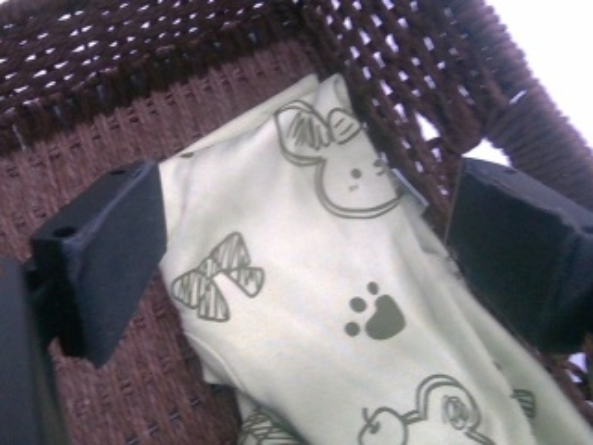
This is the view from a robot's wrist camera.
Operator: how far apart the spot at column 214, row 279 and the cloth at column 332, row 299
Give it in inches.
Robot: 2.2 inches.
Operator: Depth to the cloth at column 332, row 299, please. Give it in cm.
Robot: 19.1 centimeters.
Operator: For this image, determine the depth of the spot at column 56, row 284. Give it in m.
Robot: 0.069 meters.
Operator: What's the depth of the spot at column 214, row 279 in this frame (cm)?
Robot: 18.7 centimeters.
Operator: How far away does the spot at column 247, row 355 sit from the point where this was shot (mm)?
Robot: 174 millimeters.
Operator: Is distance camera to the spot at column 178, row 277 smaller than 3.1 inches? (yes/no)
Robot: No.
